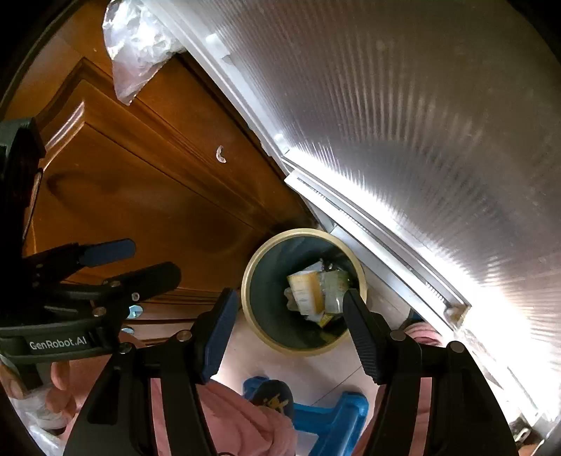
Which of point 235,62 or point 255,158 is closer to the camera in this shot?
point 235,62

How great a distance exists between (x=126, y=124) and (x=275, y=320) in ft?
1.457

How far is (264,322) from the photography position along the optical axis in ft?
1.357

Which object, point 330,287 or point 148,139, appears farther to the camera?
point 330,287

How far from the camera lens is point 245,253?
1.443 ft

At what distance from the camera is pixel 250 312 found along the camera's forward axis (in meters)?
0.395

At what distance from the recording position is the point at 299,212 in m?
0.464

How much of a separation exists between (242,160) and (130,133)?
0.479 feet

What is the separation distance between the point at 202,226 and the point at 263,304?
0.231m

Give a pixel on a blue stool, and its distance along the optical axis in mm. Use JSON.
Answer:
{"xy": [333, 417], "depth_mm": 336}

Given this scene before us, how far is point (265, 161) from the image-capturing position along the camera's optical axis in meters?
0.287

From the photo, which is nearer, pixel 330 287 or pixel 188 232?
pixel 188 232

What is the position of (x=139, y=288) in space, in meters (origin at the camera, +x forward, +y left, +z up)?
(0.084, 0.072, -0.024)

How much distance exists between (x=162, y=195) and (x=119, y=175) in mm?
62

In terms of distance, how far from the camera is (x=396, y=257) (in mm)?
174

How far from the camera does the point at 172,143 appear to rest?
0.177 meters

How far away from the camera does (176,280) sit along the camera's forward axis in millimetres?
108

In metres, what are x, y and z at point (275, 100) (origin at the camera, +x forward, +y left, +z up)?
(0.129, 0.010, 0.096)
